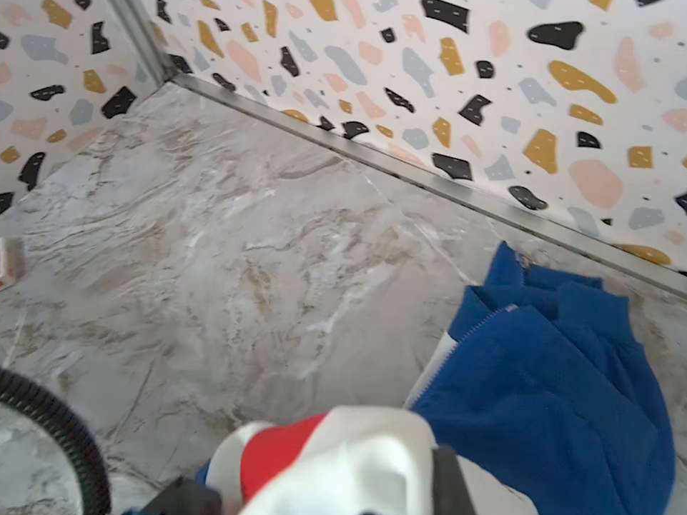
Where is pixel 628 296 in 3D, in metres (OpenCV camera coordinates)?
(0.286, 0.037, 0.451)

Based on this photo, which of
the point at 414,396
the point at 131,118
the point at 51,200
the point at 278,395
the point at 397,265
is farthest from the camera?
the point at 131,118

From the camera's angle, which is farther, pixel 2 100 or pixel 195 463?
pixel 2 100

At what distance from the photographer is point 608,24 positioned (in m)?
0.341

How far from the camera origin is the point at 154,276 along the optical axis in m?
0.581

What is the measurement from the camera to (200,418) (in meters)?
0.483

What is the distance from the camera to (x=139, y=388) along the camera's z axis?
51.3cm

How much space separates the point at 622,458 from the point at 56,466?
0.479 metres

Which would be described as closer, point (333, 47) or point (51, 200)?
point (333, 47)

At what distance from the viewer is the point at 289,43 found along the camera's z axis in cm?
59.7

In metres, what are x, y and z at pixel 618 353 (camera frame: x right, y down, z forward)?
(0.243, 0.079, 0.401)

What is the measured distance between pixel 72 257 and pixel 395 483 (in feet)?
2.046

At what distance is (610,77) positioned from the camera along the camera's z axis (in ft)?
1.217

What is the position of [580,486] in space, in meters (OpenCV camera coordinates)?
(0.178, 0.158, 0.353)

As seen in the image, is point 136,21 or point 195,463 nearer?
point 195,463

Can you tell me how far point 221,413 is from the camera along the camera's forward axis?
1.577ft

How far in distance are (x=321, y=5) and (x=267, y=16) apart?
98mm

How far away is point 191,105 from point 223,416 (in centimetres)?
44.9

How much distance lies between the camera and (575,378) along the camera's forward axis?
0.384 m

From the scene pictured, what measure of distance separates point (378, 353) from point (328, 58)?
0.332m

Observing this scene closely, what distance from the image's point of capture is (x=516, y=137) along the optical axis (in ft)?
1.585

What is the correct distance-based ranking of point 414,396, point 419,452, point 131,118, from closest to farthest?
point 419,452 → point 414,396 → point 131,118

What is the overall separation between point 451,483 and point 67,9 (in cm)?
81.2
